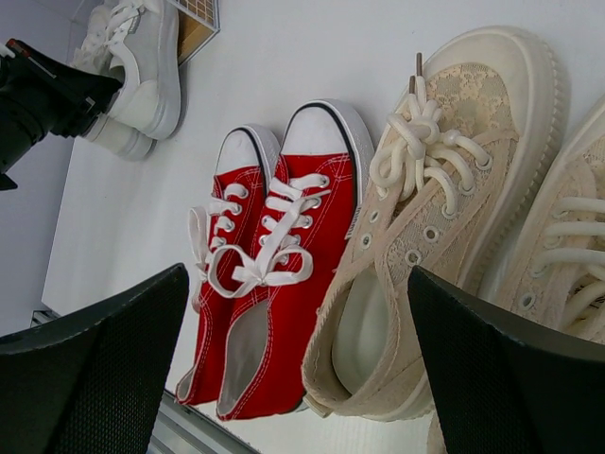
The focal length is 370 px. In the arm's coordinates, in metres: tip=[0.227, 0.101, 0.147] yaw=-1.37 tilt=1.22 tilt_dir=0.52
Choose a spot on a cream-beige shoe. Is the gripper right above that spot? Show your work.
Cream-beige shoe: pixel (469, 146)
Spot straight below the gripper: (429, 288)
Error right in the image: about 0.051 m
Error up in the image: about 0.065 m
Image right, in the arm's axes = (cos(yaw), sin(yaw)) = (cos(-1.37), sin(-1.37)) = (0.199, -0.980)
Image up, in the arm's axes = (-sin(yaw), cos(yaw)) = (0.980, 0.199)
Move = error right * image right + error up * image up = 0.051 * (0.199, -0.980) + 0.065 * (0.980, 0.199) = (0.074, -0.037) m
Goal = tip + move = (0.227, 0.101) + (0.074, -0.037) = (0.301, 0.064) m
Distance to move = sqrt(0.074^2 + (-0.037)^2) = 0.083 m
Lined up (within 0.02 m)? 0.083 >= 0.02, so no
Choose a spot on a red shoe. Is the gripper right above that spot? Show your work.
Red shoe: pixel (318, 184)
Spot straight below the gripper: (429, 288)
Error right in the image: about -0.058 m
Error up in the image: about 0.073 m
Image right, in the arm's axes = (cos(yaw), sin(yaw)) = (cos(-1.37), sin(-1.37)) = (0.199, -0.980)
Image up, in the arm's axes = (-sin(yaw), cos(yaw)) = (0.980, 0.199)
Move = error right * image right + error up * image up = -0.058 * (0.199, -0.980) + 0.073 * (0.980, 0.199) = (0.060, 0.071) m
Goal = tip + move = (0.227, 0.101) + (0.060, 0.071) = (0.287, 0.172) m
Distance to move = sqrt(0.060^2 + 0.071^2) = 0.093 m
Lined up (within 0.02 m)? 0.093 >= 0.02, so no
